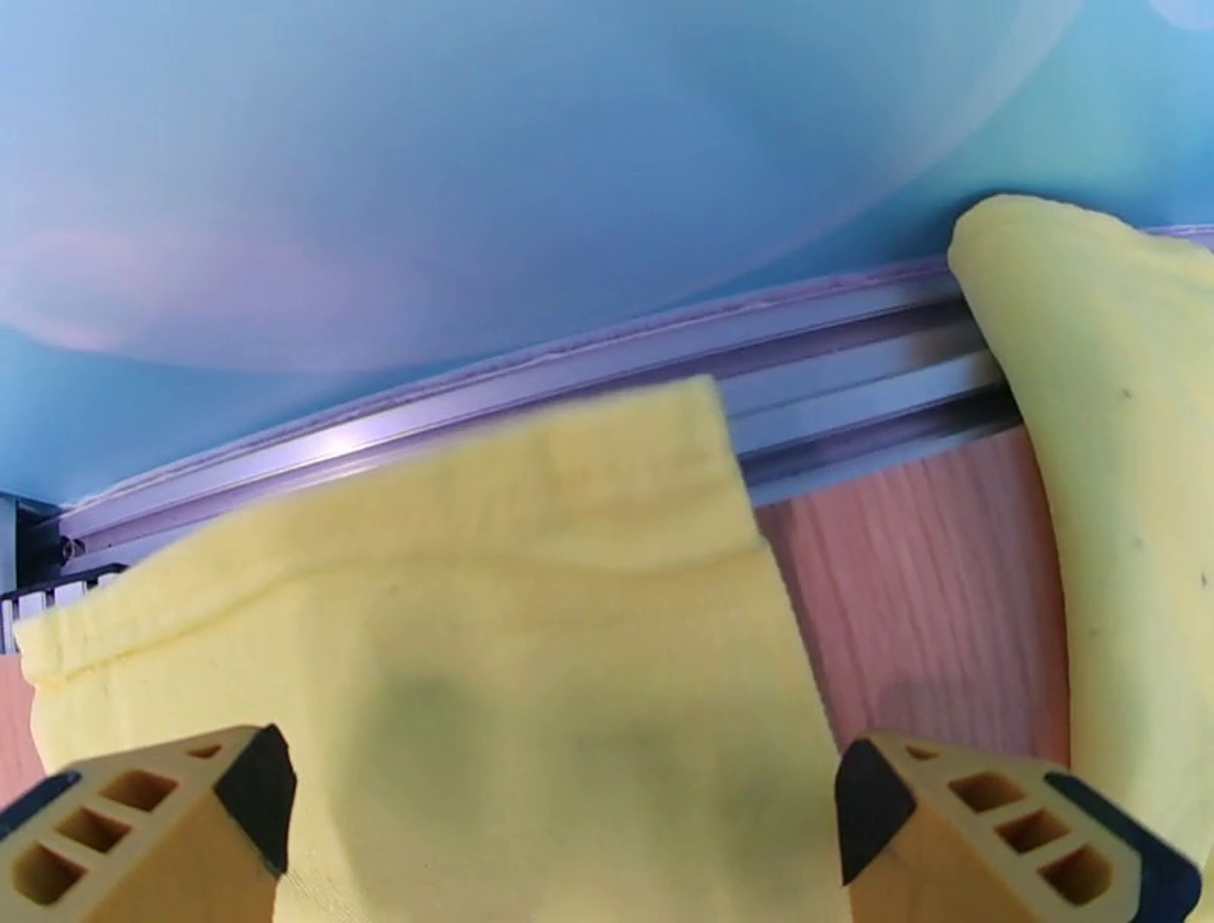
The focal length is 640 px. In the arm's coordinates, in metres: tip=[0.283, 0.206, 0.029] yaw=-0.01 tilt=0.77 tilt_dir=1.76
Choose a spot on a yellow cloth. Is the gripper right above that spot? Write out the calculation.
Yellow cloth: pixel (521, 642)
Going straight down, the gripper lands at: (603, 757)
Gap right in the image ~ -0.016 m
Gap up in the image ~ 0.022 m
Image right, in the arm's axes = (cos(yaw), sin(yaw)) = (cos(-0.01), sin(-0.01)) = (1.000, -0.010)
Image up, in the arm's axes = (-sin(yaw), cos(yaw)) = (0.010, 1.000)
Move = gap right * image right + gap up * image up = -0.016 * (1.000, -0.010) + 0.022 * (0.010, 1.000) = (-0.016, 0.022) m
Target = tip + move = (0.283, 0.206) + (-0.016, 0.022) = (0.267, 0.228) m
Length of the move = sqrt((-0.016)**2 + 0.022**2) = 0.027 m
Lined up (within 0.02 m)? 0.027 >= 0.02, so no
